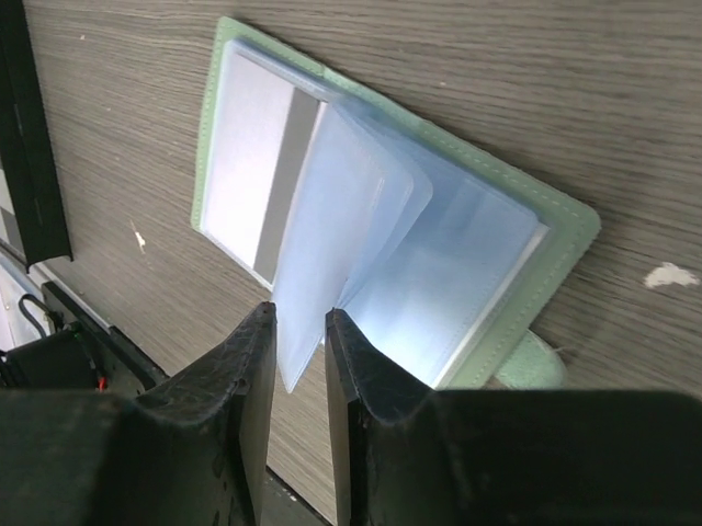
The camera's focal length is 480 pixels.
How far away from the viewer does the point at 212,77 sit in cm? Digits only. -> 19.8
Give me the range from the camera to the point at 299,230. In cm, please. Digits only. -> 17.5
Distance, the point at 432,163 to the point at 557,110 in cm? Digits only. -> 3.7
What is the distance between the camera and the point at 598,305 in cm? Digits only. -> 13.7
